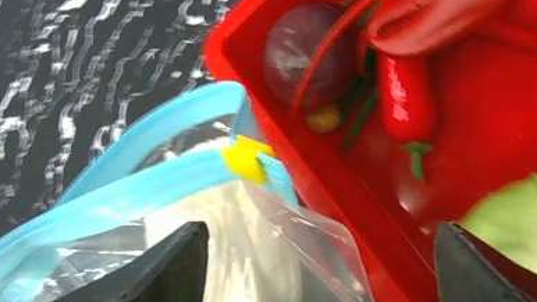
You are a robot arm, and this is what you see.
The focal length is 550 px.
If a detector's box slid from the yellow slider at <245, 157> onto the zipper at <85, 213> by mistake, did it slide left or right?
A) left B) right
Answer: A)
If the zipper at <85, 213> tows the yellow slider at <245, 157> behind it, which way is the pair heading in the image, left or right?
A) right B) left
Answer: B)
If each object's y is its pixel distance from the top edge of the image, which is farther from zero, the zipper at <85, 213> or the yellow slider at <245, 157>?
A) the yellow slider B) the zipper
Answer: B)
